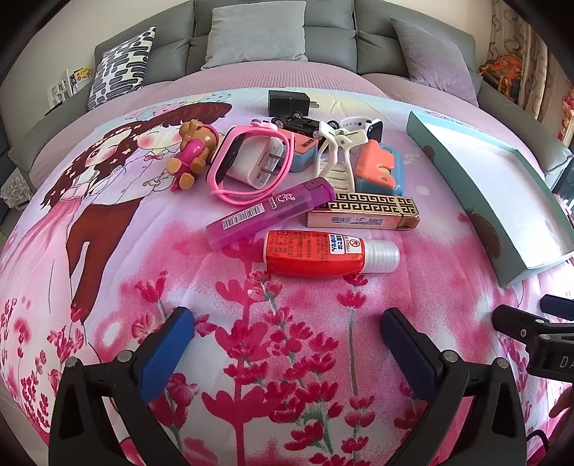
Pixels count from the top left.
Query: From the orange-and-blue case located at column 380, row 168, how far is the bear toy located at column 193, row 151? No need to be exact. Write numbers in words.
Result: fifteen centimetres
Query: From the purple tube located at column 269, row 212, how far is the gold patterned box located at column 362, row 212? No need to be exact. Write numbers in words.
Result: six centimetres
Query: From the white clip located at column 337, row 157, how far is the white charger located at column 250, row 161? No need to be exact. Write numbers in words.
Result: six centimetres
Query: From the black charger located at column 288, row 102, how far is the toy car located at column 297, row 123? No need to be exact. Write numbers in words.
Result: seven centimetres
